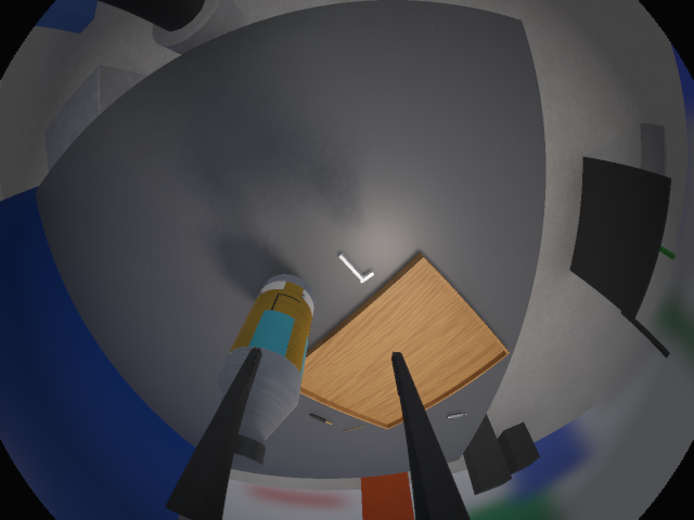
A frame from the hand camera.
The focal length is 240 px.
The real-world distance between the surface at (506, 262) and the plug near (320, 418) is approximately 0.392 metres.
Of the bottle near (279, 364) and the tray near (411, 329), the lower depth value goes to the bottle.
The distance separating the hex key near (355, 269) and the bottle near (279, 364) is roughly 0.127 metres.
